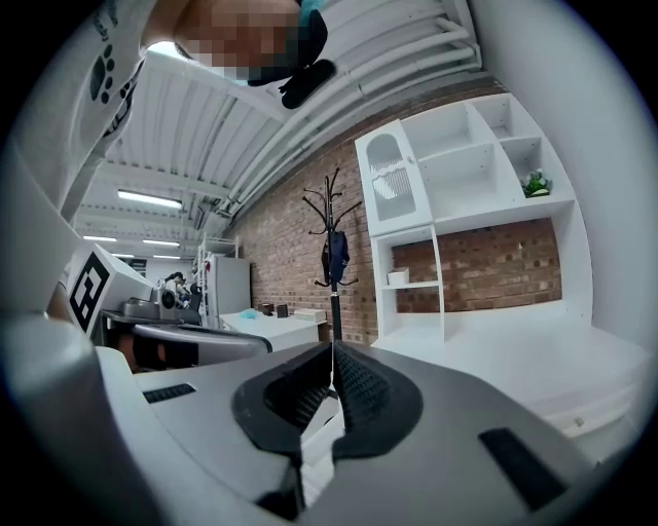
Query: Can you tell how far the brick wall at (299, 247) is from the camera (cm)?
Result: 160.2 cm
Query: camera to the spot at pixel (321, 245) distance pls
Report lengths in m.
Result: 1.413 m
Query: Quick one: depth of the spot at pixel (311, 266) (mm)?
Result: 1480 mm
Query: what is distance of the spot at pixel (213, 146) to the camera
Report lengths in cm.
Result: 149.1 cm
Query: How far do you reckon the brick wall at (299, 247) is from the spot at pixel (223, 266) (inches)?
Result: 49.5 in
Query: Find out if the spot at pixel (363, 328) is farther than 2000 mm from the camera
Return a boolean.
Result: False
